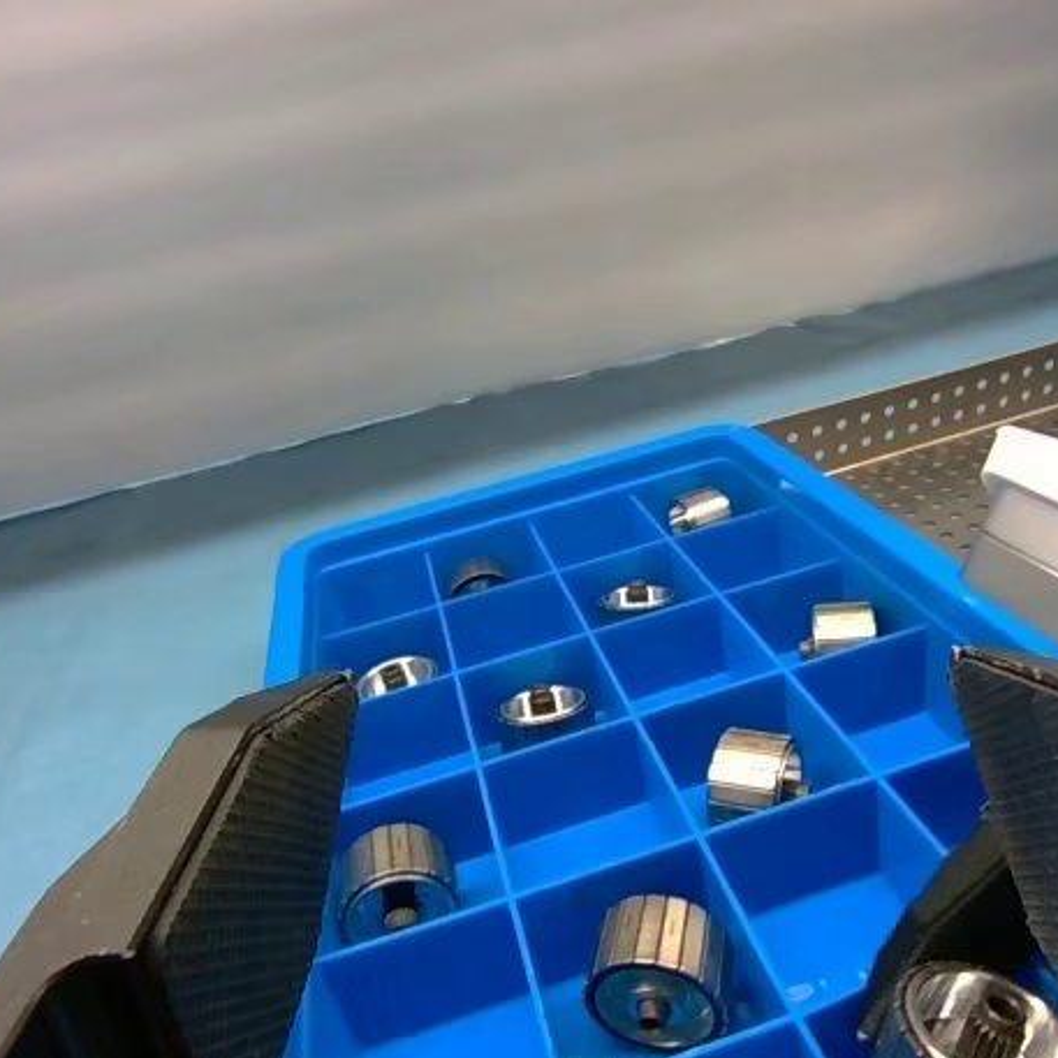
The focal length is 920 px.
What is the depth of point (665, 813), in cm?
28.1
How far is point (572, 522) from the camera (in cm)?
42.9
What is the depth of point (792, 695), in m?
0.300
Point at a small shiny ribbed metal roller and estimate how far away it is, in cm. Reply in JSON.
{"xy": [663, 961], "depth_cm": 21.7}
